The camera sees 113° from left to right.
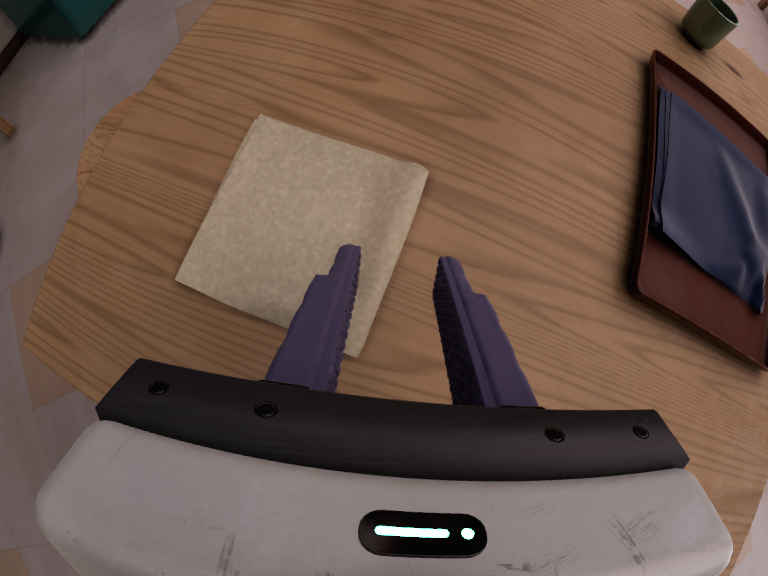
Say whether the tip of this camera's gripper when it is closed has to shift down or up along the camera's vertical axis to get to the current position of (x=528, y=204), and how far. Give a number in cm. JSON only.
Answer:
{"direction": "up", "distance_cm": 5.8}

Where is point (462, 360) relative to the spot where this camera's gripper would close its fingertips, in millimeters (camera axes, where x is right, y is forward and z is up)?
(19, -83, -33)

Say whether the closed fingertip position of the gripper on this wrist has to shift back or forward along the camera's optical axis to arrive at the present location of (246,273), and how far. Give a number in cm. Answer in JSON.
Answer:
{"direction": "forward", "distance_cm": 6.3}

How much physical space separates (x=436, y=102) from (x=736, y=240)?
348mm

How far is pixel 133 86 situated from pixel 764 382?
1.786m

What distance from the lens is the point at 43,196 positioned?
3.299 ft

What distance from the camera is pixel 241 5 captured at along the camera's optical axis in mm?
324

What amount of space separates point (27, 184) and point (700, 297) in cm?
185.4

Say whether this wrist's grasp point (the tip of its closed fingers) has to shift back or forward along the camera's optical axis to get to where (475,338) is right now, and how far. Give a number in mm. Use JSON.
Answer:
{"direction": "back", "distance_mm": 81}

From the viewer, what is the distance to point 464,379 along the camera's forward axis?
118 mm

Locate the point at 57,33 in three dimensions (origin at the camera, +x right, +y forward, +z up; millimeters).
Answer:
(-1505, 1071, 1173)

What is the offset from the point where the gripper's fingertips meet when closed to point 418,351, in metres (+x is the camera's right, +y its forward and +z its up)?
(0.017, 0.061, -0.053)

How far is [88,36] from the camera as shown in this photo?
1147mm

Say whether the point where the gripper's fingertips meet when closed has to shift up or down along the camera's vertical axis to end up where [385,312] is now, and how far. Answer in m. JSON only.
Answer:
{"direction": "down", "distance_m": 0.026}

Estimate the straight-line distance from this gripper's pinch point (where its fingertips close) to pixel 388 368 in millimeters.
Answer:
87

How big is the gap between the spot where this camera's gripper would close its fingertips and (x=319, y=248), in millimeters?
89

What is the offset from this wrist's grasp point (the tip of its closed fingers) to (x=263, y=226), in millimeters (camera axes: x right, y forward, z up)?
(-96, 70, 37)

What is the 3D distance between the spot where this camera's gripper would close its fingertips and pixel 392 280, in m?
0.070

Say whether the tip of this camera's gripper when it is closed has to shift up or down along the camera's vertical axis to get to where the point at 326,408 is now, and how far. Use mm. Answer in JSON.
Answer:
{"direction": "down", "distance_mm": 32}

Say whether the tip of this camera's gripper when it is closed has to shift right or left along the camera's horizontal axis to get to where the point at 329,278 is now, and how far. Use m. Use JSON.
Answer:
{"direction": "left", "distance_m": 0.029}
